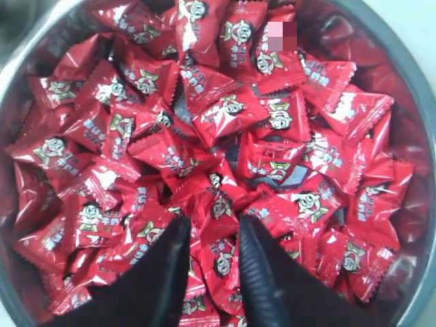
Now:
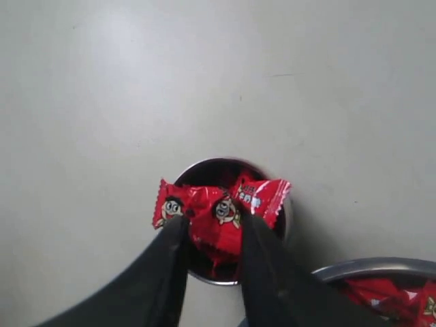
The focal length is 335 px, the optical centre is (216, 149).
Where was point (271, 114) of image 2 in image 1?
out of view
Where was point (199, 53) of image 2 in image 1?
out of view
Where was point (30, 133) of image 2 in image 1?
out of view
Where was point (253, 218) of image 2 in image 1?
on the gripper
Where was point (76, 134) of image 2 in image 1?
out of view
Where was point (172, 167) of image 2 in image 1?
out of view
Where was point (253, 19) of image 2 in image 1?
out of view
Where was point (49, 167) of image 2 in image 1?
out of view
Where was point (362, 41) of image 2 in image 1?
out of view
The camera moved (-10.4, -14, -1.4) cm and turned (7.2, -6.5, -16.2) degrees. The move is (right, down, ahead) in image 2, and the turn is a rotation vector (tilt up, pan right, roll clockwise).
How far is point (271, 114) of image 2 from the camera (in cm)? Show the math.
Same point in image 1: out of view, so can't triangulate
Depth by eye ≈ 25.9 cm
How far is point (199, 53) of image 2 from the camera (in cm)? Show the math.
Same point in image 1: out of view, so can't triangulate
Depth by eye ≈ 27.9 cm
